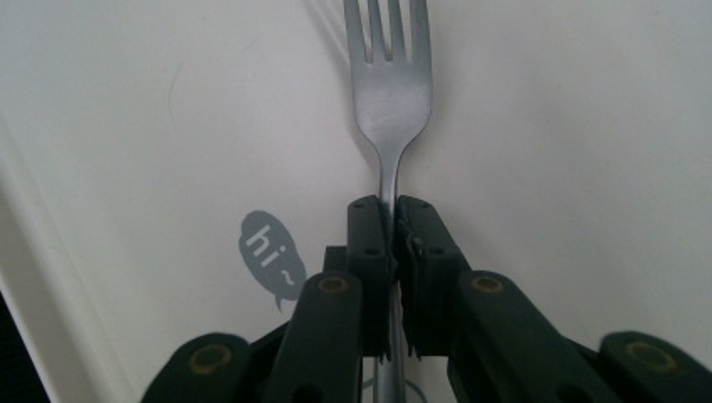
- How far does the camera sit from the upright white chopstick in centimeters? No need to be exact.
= Not in view
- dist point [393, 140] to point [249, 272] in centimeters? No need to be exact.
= 7
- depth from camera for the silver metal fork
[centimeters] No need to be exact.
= 9
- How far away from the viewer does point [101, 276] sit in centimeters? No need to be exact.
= 13
